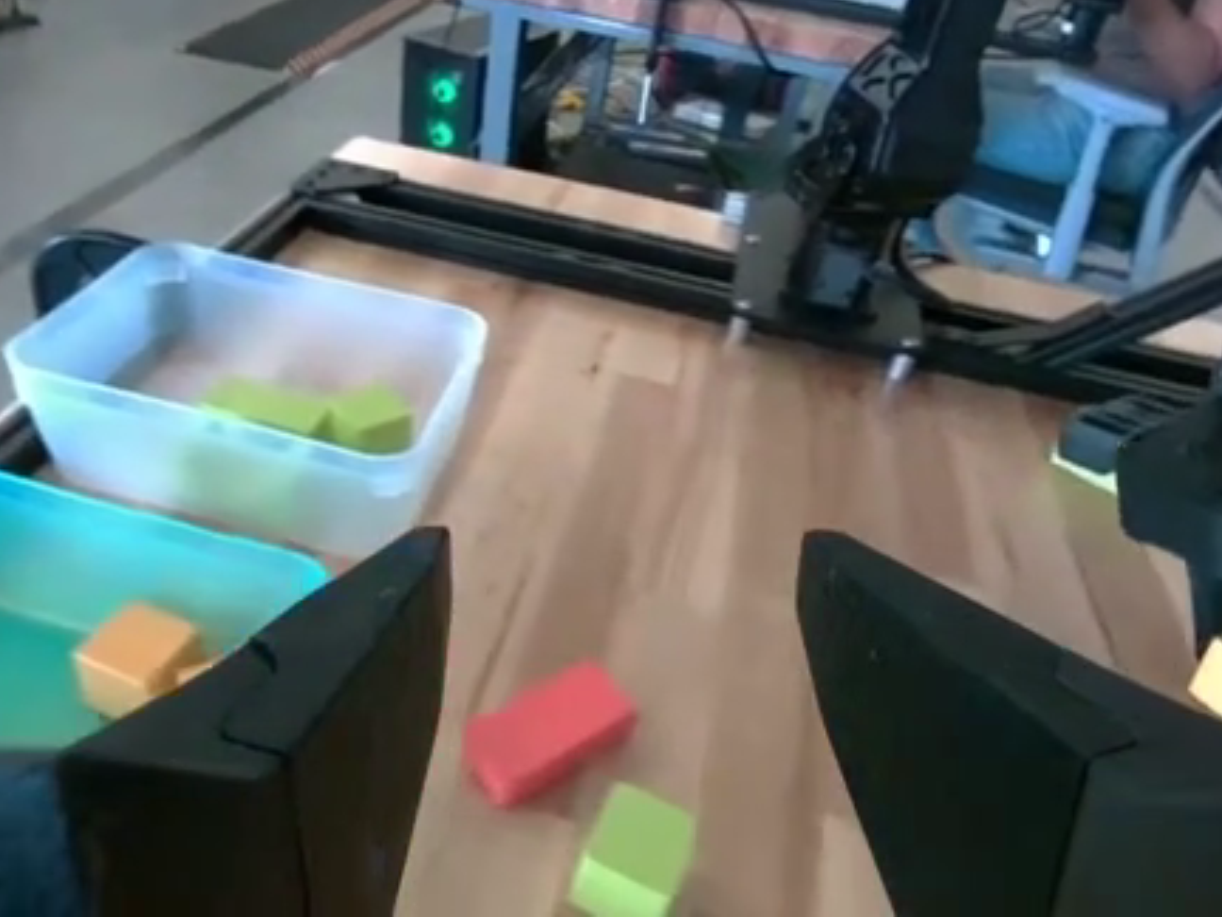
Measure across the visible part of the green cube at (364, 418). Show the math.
Physical size ≈ 4.2 cm
Edge pixels: (328, 415), (410, 423)
Size in pixels = sqrt((410 - 328)^2 + (423 - 415)^2) = 82 px
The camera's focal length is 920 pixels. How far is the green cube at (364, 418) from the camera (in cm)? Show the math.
Depth = focal length * physical size / size in pixels = 920 * 4.2 / 82 = 47.1 cm
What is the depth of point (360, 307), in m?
0.48
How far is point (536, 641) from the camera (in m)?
0.38
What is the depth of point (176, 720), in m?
0.06
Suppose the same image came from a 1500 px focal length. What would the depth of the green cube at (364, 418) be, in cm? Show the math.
Depth = focal length * physical size / size in pixels = 1500 * 4.2 / 82 = 76.8 cm
